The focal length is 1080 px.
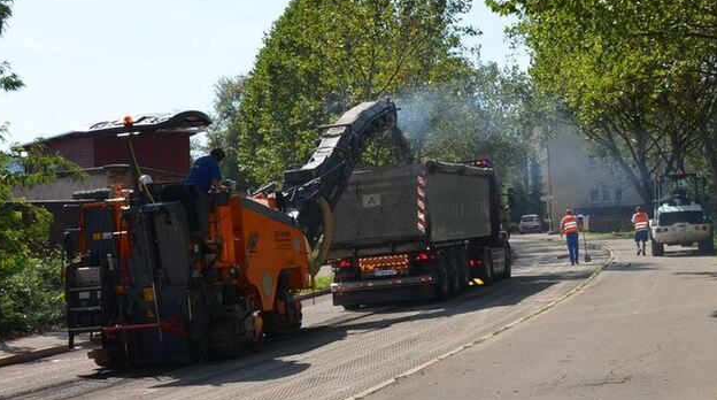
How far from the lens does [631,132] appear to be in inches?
2494

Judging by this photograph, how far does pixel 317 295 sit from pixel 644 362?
17600mm

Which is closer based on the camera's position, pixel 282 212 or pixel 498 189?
pixel 282 212

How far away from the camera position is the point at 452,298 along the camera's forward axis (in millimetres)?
23889

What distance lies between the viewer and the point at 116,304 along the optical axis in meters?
14.9

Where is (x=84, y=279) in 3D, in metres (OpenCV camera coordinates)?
(-3.79, 1.10, 14.91)

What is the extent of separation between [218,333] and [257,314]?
1.47m

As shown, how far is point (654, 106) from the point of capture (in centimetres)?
5149

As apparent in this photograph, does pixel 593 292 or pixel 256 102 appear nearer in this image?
pixel 593 292

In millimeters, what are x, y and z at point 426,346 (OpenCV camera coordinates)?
(944, 2023, 14907)

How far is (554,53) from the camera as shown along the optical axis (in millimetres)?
30343

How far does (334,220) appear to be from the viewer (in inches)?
886

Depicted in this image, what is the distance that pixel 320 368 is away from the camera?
44.2 ft

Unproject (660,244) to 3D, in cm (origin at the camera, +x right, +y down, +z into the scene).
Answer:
(1059, 155, 3792)

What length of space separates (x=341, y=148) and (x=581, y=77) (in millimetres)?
18122

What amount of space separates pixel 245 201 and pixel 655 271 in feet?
51.0

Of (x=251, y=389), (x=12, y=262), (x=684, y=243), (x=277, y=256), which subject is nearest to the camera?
(x=251, y=389)

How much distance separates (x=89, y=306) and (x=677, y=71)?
22590 millimetres

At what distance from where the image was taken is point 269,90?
5078cm

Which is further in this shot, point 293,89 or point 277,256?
point 293,89

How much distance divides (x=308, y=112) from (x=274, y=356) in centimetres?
3012

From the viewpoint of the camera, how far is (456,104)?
184ft

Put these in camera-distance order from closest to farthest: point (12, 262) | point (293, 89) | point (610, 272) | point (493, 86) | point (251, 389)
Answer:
point (251, 389) → point (12, 262) → point (610, 272) → point (293, 89) → point (493, 86)
